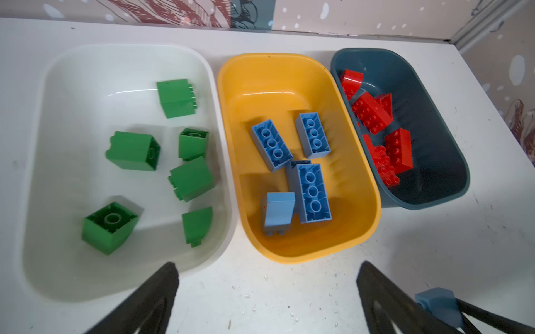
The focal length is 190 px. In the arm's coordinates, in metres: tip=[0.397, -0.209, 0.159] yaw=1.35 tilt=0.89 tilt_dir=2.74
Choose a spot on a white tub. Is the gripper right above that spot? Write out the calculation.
White tub: pixel (43, 145)
Going straight down, the gripper lands at: (237, 259)
Error right in the image ≈ -0.183 m
Error up in the image ≈ 0.090 m
Image right, in the arm's axes = (cos(yaw), sin(yaw)) = (cos(1.35), sin(1.35)) = (0.219, 0.976)
Image up, in the arm's axes = (-sin(yaw), cos(yaw)) = (-0.976, 0.219)
Move = error right · image right + error up · image up = -0.183 · (0.219, 0.976) + 0.090 · (-0.976, 0.219) = (-0.128, -0.159) m
Target = tip + move = (0.397, -0.209) + (-0.128, -0.159) = (0.269, -0.368) m
Length of the move = √((-0.128)² + (-0.159)²) = 0.204 m
Lined up (within 0.02 m)? 0.204 ≥ 0.02, so no
